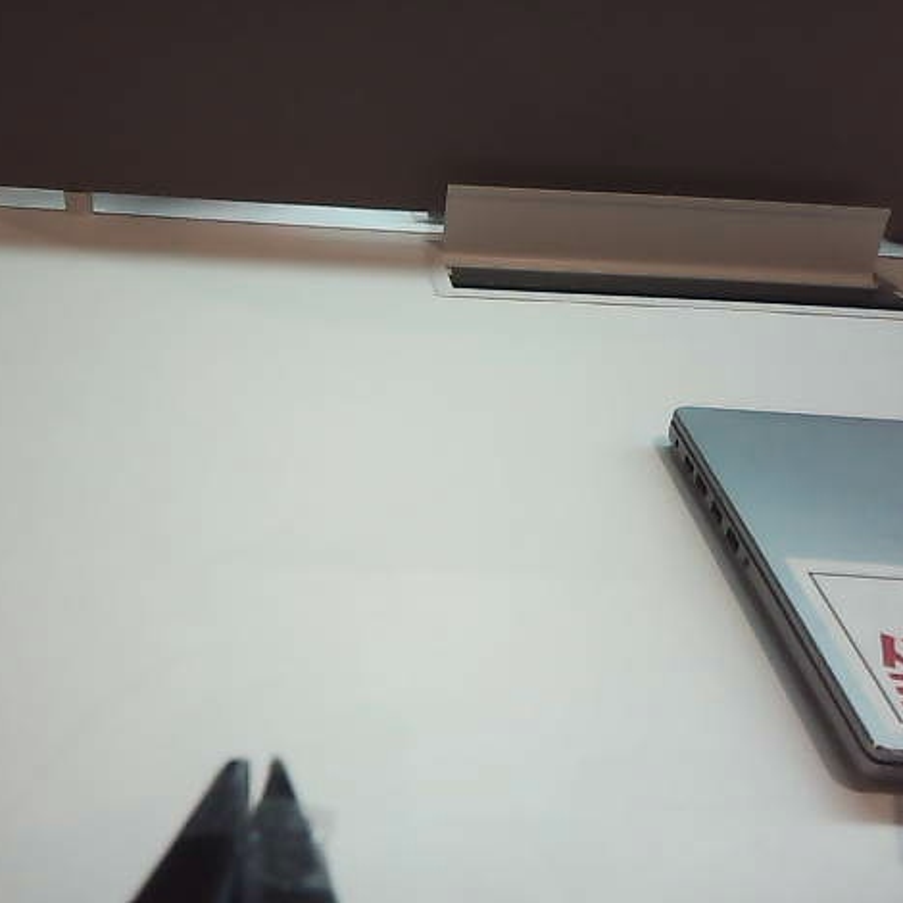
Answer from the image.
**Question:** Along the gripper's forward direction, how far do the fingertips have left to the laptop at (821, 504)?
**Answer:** roughly 26.4 cm

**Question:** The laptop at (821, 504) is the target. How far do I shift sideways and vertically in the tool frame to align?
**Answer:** 21.9 cm right and 13.2 cm down

